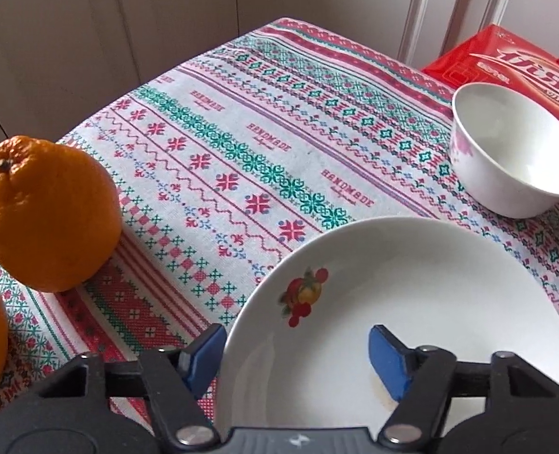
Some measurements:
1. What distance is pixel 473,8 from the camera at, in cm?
The depth is 53.6 centimetres.
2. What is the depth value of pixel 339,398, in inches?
5.7 inches.
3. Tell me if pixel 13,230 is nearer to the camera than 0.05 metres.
nope
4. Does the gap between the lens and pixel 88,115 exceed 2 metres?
nope
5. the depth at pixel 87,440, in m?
Roughly 0.051 metres from the viewpoint.
